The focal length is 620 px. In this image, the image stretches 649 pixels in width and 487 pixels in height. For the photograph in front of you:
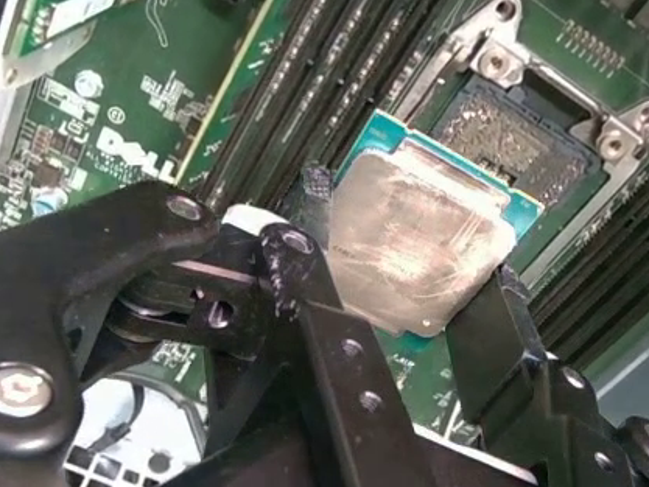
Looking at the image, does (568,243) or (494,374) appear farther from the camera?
(568,243)

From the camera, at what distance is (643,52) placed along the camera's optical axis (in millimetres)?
176

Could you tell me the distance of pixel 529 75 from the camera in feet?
0.592

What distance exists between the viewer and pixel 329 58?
182 mm

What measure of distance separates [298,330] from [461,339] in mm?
68

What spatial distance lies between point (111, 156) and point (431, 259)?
0.384 feet

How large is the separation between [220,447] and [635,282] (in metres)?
0.175

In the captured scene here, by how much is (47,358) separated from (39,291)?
0.46 inches

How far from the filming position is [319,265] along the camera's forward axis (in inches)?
4.36

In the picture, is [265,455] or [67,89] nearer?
[265,455]

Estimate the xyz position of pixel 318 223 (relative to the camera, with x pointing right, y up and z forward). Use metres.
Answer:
(-0.001, 0.004, 0.130)

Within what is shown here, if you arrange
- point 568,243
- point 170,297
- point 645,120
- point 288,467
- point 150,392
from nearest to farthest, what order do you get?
point 288,467
point 170,297
point 645,120
point 568,243
point 150,392

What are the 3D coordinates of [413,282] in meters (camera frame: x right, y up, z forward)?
(0.021, -0.009, 0.146)

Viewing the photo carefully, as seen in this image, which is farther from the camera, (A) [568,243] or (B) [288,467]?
(A) [568,243]

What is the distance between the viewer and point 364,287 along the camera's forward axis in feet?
0.486

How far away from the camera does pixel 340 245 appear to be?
0.143 meters

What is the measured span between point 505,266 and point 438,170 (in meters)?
0.030

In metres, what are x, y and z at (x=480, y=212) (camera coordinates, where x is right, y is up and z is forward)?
(0.035, 0.007, 0.136)

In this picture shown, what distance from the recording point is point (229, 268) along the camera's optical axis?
0.109 meters

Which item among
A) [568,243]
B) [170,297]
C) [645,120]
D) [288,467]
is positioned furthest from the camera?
[568,243]

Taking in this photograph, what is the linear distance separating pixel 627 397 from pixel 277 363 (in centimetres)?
18.2

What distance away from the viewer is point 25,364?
0.065m

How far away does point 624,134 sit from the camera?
0.185m
